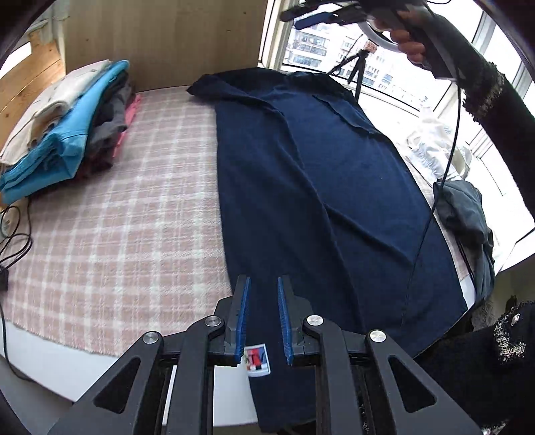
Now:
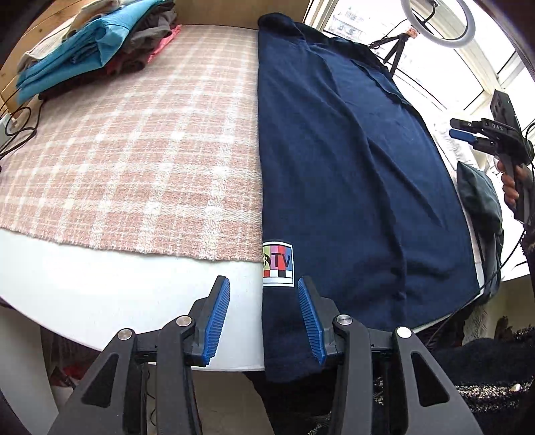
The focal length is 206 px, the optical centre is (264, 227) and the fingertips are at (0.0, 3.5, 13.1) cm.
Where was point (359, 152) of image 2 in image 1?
[321, 230]
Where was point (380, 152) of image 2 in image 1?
[342, 220]
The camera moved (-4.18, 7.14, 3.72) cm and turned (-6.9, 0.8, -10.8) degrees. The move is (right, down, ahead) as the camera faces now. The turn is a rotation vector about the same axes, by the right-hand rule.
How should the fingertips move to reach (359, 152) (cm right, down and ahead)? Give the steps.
Same point in image 1: (321, 230)
Lens distortion: too large to triangulate
Depth by eye ≈ 20.1 cm
Right of the camera ≈ 10.6 cm
Down from the camera ≈ -8.4 cm
From the fingertips = (right, down, depth) - fingertips = (10.6, -8.4, 20.1) - (0.0, 3.5, 13.1) = (10.6, -11.9, 7.0) cm
Between the fingers? no
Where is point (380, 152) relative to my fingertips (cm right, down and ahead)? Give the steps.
Same point in image 1: (342, 220)
Lens distortion: too large to triangulate
Depth by eye ≈ 21.6 cm
Right of the camera ≈ 14.4 cm
Down from the camera ≈ -9.4 cm
From the fingertips = (right, down, depth) - fingertips = (14.4, -9.4, 21.6) - (0.0, 3.5, 13.1) = (14.4, -12.9, 8.5) cm
Between the fingers? no
